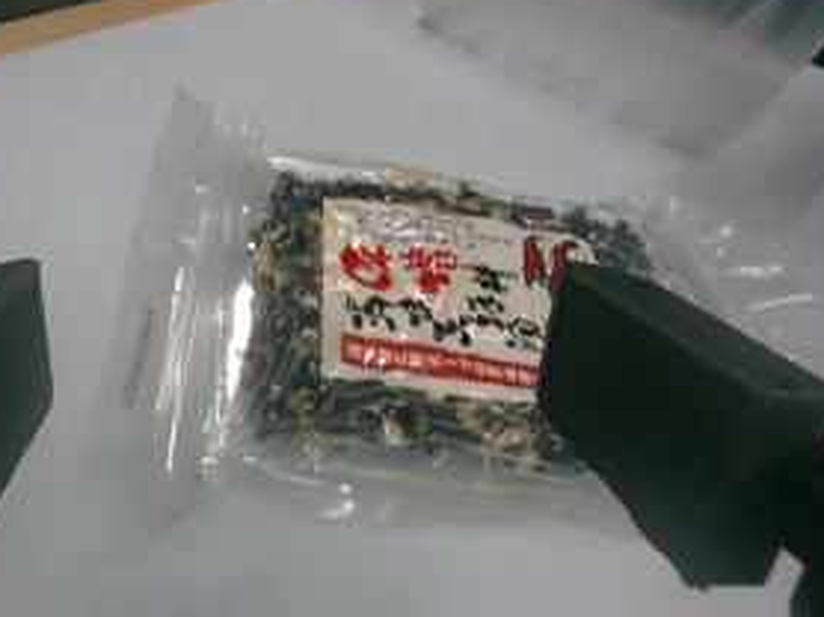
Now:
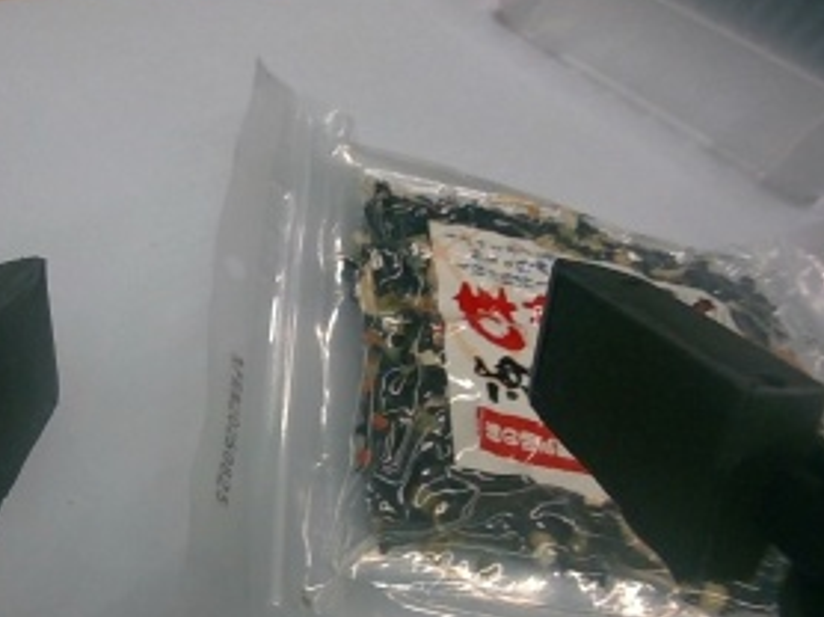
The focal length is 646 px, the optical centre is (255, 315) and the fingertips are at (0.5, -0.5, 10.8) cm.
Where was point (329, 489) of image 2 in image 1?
[219, 397]
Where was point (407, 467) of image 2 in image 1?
[284, 380]
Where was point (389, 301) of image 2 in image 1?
[282, 261]
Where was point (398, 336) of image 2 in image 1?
[285, 287]
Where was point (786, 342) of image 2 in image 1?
[647, 271]
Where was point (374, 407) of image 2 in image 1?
[261, 339]
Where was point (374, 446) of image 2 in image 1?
[258, 367]
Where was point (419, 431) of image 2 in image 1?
[295, 354]
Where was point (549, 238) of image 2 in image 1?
[431, 203]
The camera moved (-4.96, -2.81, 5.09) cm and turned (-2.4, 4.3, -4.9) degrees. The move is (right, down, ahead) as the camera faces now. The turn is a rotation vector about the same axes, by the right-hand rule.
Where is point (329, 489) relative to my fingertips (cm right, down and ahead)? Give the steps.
Match in image 1: (219, 397)
Lens distortion: small
With the camera's turn undone = (219, 397) rotated by (2.4, -4.3, 4.9) degrees = (165, 365)
Parallax in x = 165 - 329 = -164 px
Pixels from centre = 165 - 255 = -90 px
Depth = (focal length * move right - pixels from centre * move ahead) / parallax = (646 * (-4.96) - (-90) * 5.09) / (-164) = (-3204.16 - (-458.1)) / (-164) = -2746.06 / (-164) = 16.7 cm
Right of the camera = (x - centre x) * depth / focal length = (329 - 255) * 16.7 / 646 = 1.9 cm
Down from the camera = (y - centre y) * depth / focal length = (489 - 315) * 16.7 / 646 = 4.5 cm
From the fingertips = (right, down, depth) - fingertips = (1.9, 4.5, 16.7) - (0.5, -0.5, 10.8) = (1.4, 5.0, 5.9) cm
Between the fingers? no
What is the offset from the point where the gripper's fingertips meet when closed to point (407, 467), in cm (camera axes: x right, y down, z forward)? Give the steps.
Match in image 1: (284, 380)
Lens distortion: small
With the camera's turn undone = (284, 380) rotated by (2.4, -4.3, 4.9) degrees = (231, 353)
Parallax in x = 231 - 407 = -176 px
Pixels from centre = 231 - 255 = -24 px
Depth = (focal length * move right - pixels from centre * move ahead) / parallax = (646 * (-4.96) - (-24) * 5.09) / (-176) = (-3204.16 - (-122.16)) / (-176) = -3082 / (-176) = 17.5 cm
Right of the camera = (x - centre x) * depth / focal length = (407 - 255) * 17.5 / 646 = 4.1 cm
Down from the camera = (y - centre y) * depth / focal length = (467 - 315) * 17.5 / 646 = 4.1 cm
From the fingertips = (right, down, depth) - fingertips = (4.1, 4.1, 17.5) - (0.5, -0.5, 10.8) = (3.6, 4.6, 6.7) cm
Between the fingers? no
